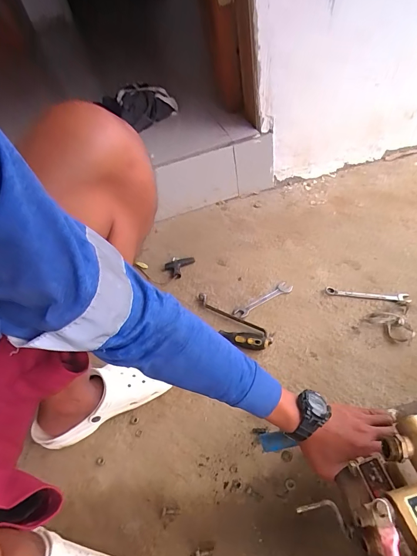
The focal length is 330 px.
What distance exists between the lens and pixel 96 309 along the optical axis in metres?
0.295

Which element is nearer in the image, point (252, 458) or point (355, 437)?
point (355, 437)

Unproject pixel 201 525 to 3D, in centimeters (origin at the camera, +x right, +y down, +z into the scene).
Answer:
(-1.1, 39.0, 45.1)

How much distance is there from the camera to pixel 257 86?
90.0 cm

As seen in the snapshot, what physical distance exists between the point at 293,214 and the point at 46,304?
0.810 meters

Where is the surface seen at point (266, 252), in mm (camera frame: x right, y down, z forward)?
(156, -54, 891)

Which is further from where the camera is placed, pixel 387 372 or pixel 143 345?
pixel 387 372

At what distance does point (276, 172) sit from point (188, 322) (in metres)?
0.812

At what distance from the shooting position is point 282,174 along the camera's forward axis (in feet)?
3.534

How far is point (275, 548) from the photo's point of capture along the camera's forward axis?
16.38 inches

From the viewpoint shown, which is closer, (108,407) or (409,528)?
(409,528)

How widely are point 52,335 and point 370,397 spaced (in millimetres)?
541

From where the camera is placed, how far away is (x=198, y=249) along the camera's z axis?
930 mm

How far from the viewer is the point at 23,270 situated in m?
0.256

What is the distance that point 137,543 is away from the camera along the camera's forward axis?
0.445 meters

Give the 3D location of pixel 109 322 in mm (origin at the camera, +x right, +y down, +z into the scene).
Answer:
(-90, 45, 308)

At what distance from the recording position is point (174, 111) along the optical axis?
113.9 centimetres

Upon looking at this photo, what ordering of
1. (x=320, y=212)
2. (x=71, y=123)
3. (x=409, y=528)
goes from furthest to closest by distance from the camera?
1. (x=320, y=212)
2. (x=71, y=123)
3. (x=409, y=528)

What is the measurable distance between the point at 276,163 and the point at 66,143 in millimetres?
856

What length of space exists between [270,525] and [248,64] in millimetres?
964

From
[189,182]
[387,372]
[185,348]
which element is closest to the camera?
[185,348]

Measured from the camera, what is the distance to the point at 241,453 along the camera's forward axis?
0.523m

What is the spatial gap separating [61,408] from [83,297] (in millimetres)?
339
